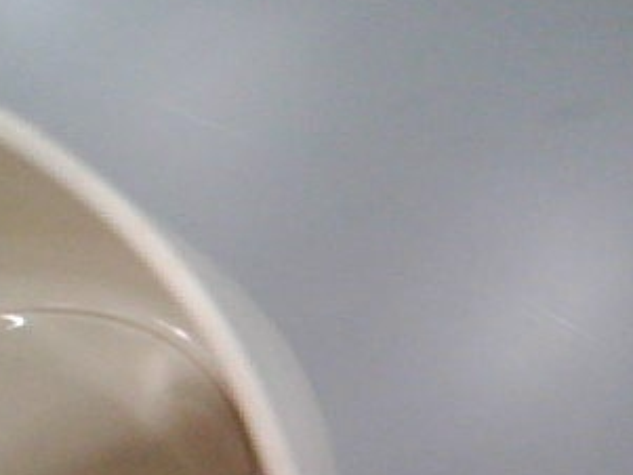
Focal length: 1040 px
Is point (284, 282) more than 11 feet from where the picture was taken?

nope

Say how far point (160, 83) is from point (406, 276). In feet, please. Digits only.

2.1

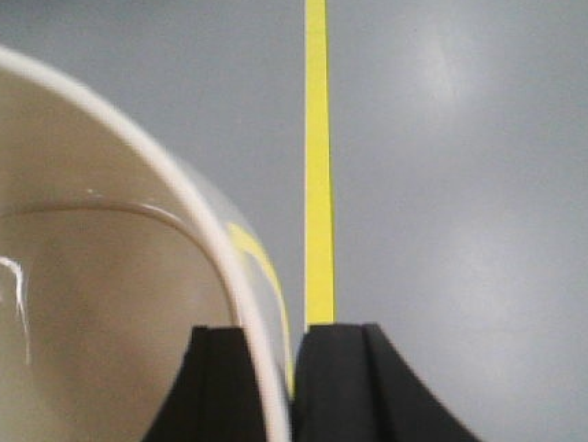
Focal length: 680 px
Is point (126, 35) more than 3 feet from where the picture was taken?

yep

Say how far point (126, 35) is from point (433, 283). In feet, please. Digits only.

3.6

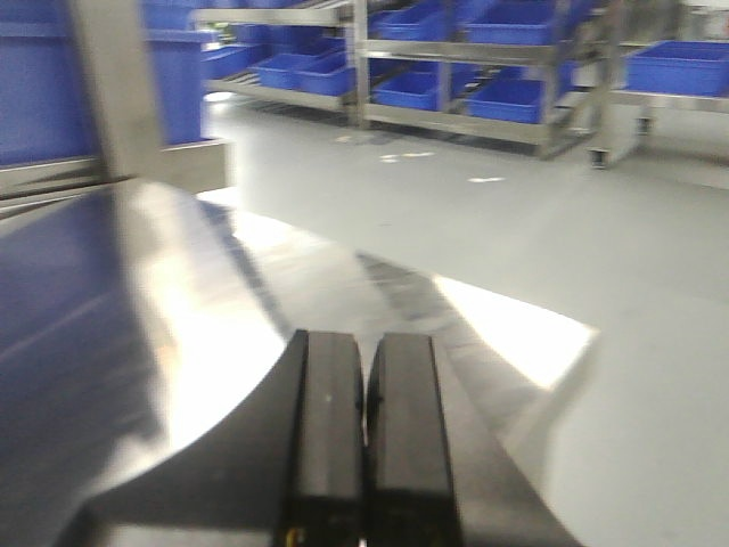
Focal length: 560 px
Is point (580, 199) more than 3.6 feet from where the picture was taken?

yep

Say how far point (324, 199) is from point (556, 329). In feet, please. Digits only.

7.1

